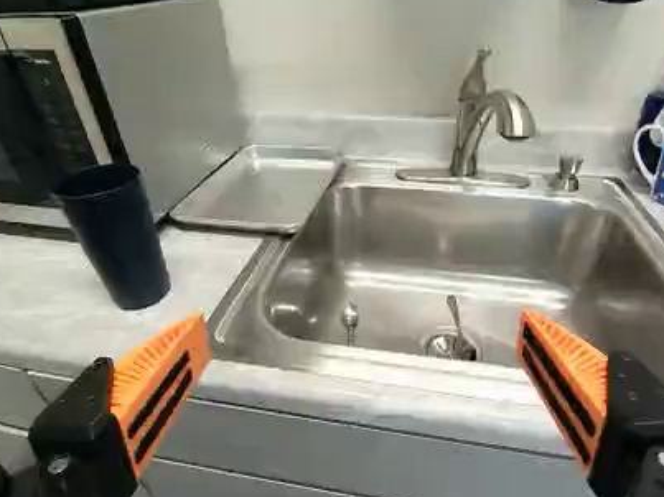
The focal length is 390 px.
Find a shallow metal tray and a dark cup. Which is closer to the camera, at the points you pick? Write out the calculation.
Shallow metal tray: pixel (269, 186), depth ~ 77.3 cm
Dark cup: pixel (104, 203), depth ~ 41.0 cm
Comparison: 41.0 < 77.3
Closer: dark cup
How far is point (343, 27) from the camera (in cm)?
77.5
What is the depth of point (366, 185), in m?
0.787
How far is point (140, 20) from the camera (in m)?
0.537
